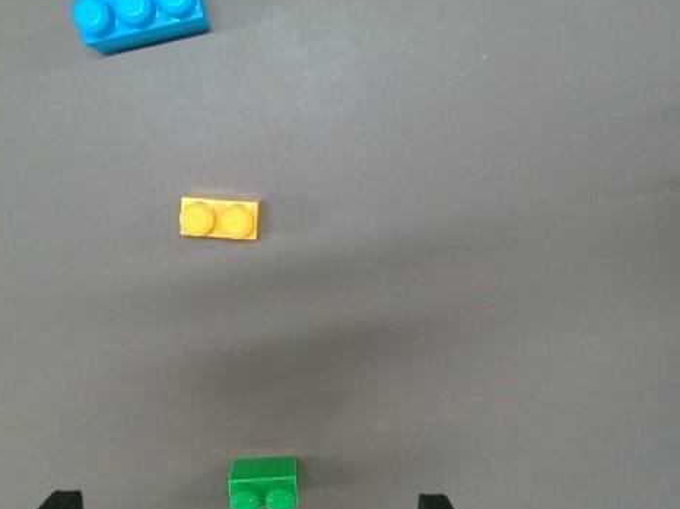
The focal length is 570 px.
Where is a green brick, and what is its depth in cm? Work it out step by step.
Pixel: (264, 486)
Endpoints: (228, 488), (298, 485)
Size in the image = √((298 - 228)² + (488 - 485)²) = 70 px
Actual size ≈ 6.4 cm
Distance from the camera = focal length · actual size / size in the image = 570 · 6.4 / 70 = 52.1 cm
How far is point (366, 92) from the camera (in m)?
0.472
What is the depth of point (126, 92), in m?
0.470
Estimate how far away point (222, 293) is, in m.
0.512
